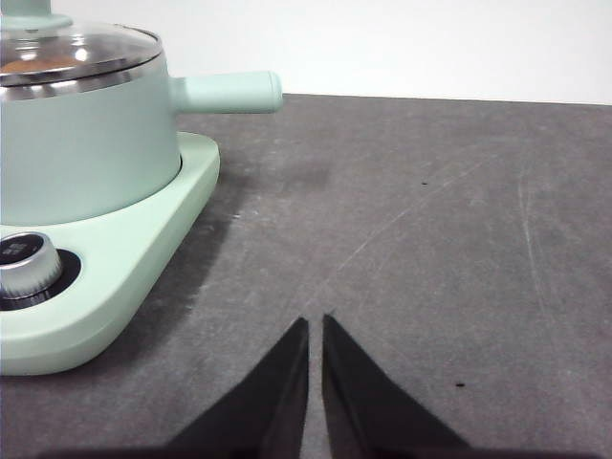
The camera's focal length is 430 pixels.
Width-wise, the side handle located at (253,91) comes in at 2.8 cm.
The true length of the side handle located at (253,91), not its pixel size, is 8.1 cm.
Of the two, the side handle located at (253,91) and the lid, the one nearest the camera is the lid.
